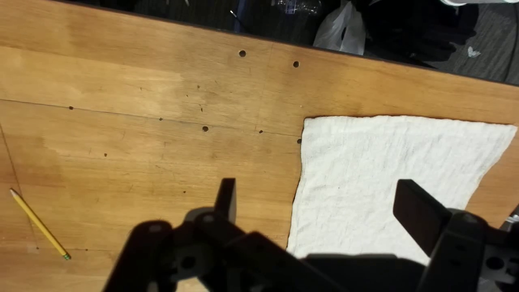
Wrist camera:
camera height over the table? 0.440 m
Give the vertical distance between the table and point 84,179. 0.000 m
